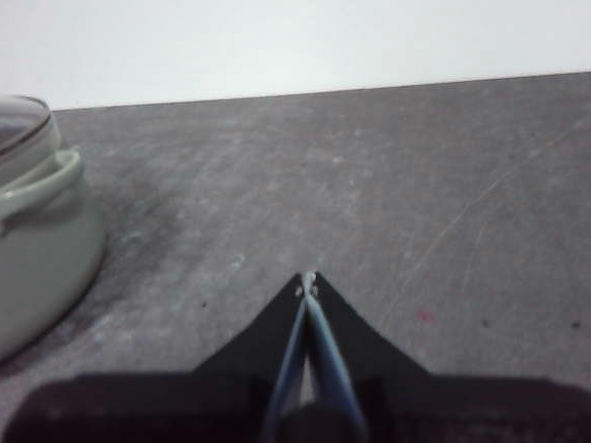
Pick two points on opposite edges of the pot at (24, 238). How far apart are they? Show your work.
True span: about 18.4 cm
Edge pixels: (38, 99), (38, 334)
Span in the image = 334 - 99 = 235 px
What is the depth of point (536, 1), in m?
0.66
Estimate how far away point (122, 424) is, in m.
0.05
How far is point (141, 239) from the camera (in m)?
0.44
